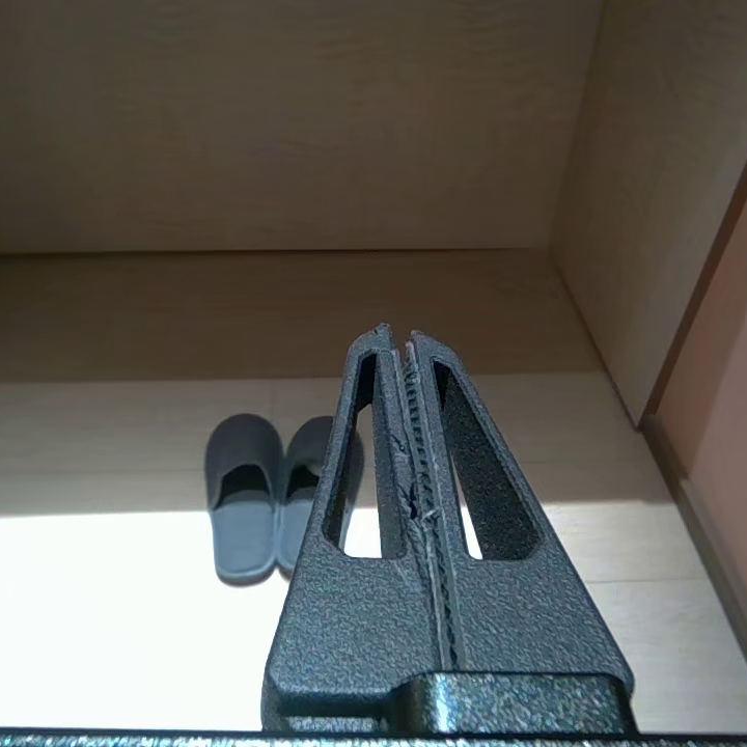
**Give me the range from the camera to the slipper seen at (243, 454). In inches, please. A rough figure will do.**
About 35 inches

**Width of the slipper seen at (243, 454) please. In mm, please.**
About 85 millimeters

